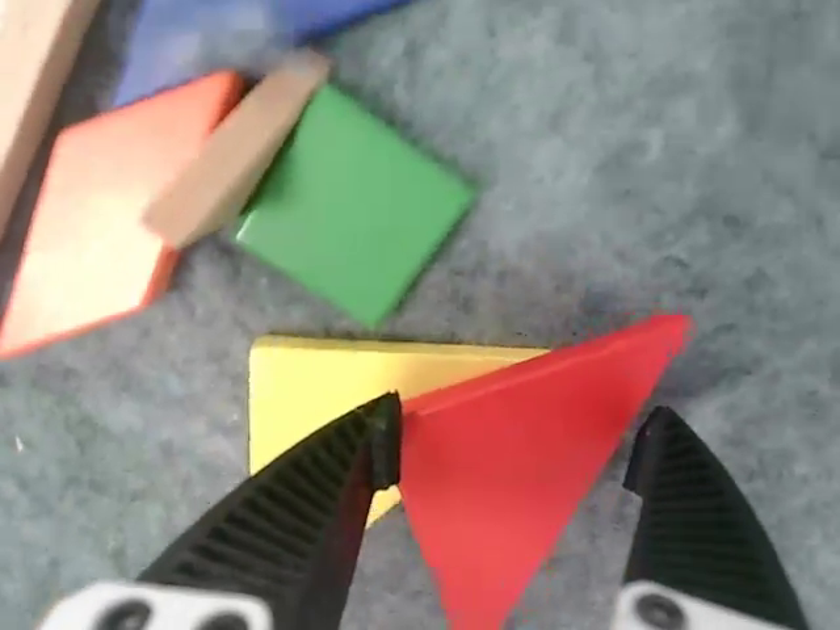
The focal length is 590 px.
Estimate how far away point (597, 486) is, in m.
0.142
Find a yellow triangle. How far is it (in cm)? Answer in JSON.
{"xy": [305, 381], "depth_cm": 12.2}
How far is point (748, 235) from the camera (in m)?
0.125
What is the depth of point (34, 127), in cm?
10.9
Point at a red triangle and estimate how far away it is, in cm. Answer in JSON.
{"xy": [508, 446], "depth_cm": 12.2}
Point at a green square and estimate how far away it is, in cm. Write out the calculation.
Location: (351, 210)
Endpoints: (277, 159), (426, 259)
Span in the image = sqrt((426 - 277)^2 + (259 - 159)^2) = 179 px
True span ≈ 3.3 cm
Depth = focal length * true span / span in the image = 590 * 3.3 / 179 = 10.9 cm
